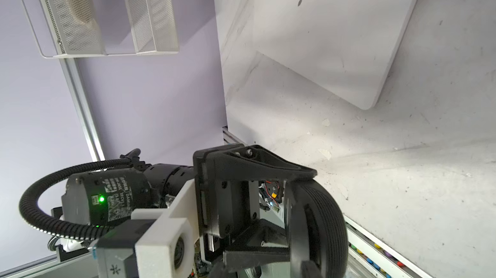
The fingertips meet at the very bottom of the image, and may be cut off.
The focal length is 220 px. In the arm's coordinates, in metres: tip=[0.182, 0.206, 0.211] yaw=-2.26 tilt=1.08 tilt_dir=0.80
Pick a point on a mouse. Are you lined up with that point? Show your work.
Mouse: at (319, 226)
Spot straight below the gripper: (473, 171)
Gap right in the image ~ -0.015 m
Gap up in the image ~ -0.004 m
Image right, in the arm's axes = (cos(yaw), sin(yaw)) = (cos(-2.26), sin(-2.26)) = (-0.636, -0.772)
Image up, in the arm's axes = (-sin(yaw), cos(yaw)) = (0.772, -0.636)
Move = gap right * image right + gap up * image up = -0.015 * (-0.636, -0.772) + (-0.004) * (0.772, -0.636) = (0.006, 0.014) m
Target = tip + move = (0.182, 0.206) + (0.006, 0.014) = (0.188, 0.220) m
Length of the move = sqrt(0.006**2 + 0.014**2) = 0.015 m
Lined up (within 0.02 m)? 0.015 < 0.02, so yes
